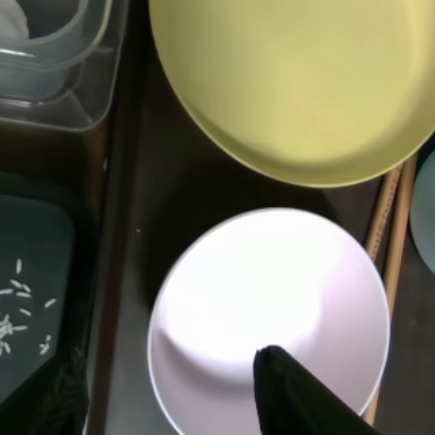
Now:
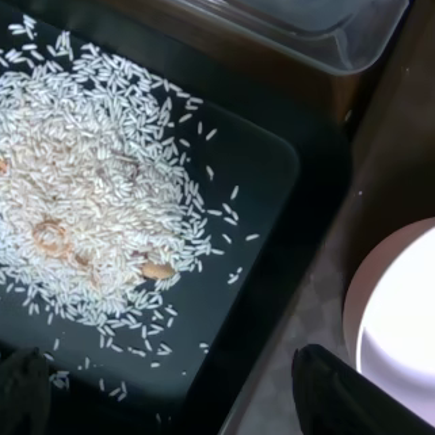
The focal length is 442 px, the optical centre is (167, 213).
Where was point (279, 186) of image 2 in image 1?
[60, 247]
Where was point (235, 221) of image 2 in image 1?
[28, 293]
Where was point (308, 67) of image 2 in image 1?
[51, 131]
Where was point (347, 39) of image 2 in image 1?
[78, 98]
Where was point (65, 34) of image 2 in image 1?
out of view
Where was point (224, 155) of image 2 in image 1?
out of view
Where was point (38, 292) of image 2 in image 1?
out of view
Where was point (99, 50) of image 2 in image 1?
out of view
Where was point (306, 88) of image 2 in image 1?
[57, 150]
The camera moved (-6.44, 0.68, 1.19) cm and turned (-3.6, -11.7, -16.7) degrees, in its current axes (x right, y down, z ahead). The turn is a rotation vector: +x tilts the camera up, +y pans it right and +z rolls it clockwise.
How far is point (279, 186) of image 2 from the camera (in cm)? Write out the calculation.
Match in image 1: (60, 247)
Lens distortion: small
Without the rotation = (60, 247) rotated by (3.6, 11.7, 16.7) degrees = (150, 201)
Parallax in x = 150 − 279 = -129 px
Pixels from centre = 150 − 167 = -17 px
Depth = (focal length × move right − pixels from centre × move ahead) ÷ parallax = (442 × (-6.44) − (-17) × 1.19) ÷ (-129) = (-2846.48 − (-20.23)) ÷ (-129) = -2826.25 ÷ (-129) = 21.9 cm
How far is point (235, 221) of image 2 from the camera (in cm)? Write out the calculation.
Match in image 1: (28, 293)
Lens distortion: small
Without the rotation = (28, 293) rotated by (3.6, 11.7, 16.7) degrees = (110, 234)
Parallax in x = 110 − 235 = -125 px
Pixels from centre = 110 − 167 = -57 px
Depth = (focal length × move right − pixels from centre × move ahead) ÷ parallax = (442 × (-6.44) − (-57) × 1.19) ÷ (-125) = (-2846.48 − (-67.83)) ÷ (-125) = -2778.65 ÷ (-125) = 22.2 cm
